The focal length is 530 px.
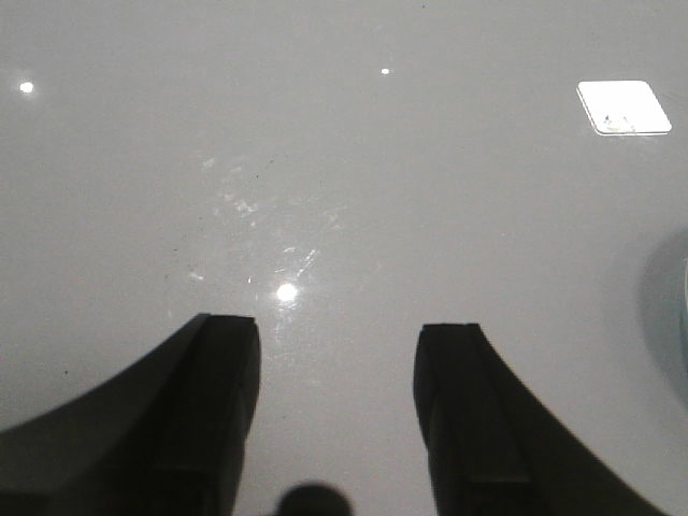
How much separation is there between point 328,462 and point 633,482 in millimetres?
154

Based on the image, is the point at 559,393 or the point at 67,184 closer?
the point at 559,393

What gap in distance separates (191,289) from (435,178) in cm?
18.8

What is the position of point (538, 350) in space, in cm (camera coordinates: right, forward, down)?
(11.2, 30.7, 6.8)

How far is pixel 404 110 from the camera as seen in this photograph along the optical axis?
43.4cm

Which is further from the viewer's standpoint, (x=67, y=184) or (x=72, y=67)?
(x=72, y=67)

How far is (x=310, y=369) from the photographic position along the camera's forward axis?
29.9 cm

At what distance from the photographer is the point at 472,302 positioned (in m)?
0.326

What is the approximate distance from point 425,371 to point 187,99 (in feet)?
1.288

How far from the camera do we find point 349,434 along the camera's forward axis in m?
0.278

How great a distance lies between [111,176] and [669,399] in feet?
1.259

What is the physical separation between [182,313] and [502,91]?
0.314 metres

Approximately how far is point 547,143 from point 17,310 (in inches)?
15.09

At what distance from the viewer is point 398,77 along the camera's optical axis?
1.505ft

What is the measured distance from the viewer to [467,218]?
365 millimetres

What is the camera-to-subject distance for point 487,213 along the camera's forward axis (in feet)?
1.210

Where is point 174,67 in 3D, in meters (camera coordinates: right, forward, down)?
(-0.150, 0.466, -0.147)

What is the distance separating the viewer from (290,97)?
443mm

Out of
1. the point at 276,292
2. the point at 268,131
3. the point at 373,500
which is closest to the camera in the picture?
the point at 373,500

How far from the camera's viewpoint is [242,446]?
9.9cm

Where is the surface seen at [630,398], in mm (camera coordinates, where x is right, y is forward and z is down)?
(156, 291, 90)

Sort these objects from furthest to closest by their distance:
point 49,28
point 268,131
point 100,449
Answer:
1. point 49,28
2. point 268,131
3. point 100,449

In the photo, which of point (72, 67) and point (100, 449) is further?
point (72, 67)
